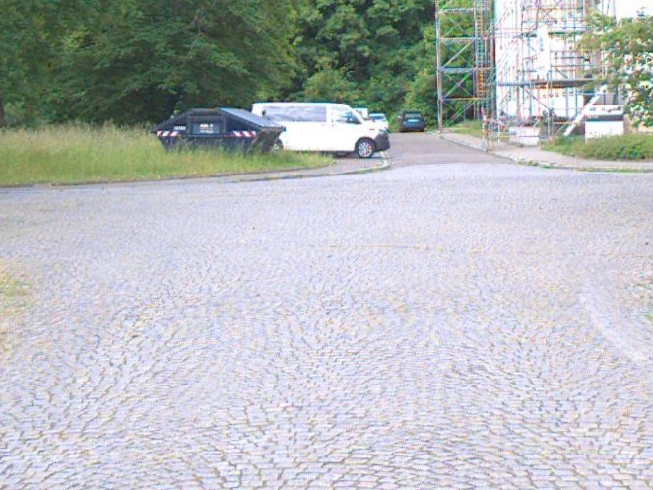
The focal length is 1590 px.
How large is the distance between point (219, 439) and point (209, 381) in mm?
2113

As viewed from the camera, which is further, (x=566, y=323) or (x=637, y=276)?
(x=637, y=276)

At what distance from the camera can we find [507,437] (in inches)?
308

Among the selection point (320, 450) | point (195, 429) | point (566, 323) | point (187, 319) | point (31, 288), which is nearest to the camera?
point (320, 450)

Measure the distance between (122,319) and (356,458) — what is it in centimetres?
596

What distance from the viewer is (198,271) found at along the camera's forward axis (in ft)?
55.0

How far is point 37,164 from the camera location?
40.4 m

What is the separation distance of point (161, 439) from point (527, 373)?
9.03 ft

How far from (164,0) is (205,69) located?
3760mm

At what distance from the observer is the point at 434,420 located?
27.2ft

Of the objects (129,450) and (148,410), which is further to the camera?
(148,410)

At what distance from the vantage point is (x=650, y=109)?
152ft

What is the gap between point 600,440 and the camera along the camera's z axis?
304 inches

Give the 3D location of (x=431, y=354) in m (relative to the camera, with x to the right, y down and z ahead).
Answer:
(0.70, 0.69, 10.63)

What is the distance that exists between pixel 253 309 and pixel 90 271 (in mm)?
4312

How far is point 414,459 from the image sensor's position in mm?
7308

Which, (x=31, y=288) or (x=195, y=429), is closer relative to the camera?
(x=195, y=429)

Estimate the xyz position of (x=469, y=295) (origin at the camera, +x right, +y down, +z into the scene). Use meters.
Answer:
(1.25, 0.42, 13.96)

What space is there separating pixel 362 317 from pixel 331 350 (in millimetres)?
1758

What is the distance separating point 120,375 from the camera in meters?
10.4

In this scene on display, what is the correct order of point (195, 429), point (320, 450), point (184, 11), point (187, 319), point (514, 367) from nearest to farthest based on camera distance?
point (320, 450), point (195, 429), point (514, 367), point (187, 319), point (184, 11)

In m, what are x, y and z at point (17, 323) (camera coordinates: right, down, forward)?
(-2.59, 0.62, 13.53)

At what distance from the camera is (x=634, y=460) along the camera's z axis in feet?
23.9
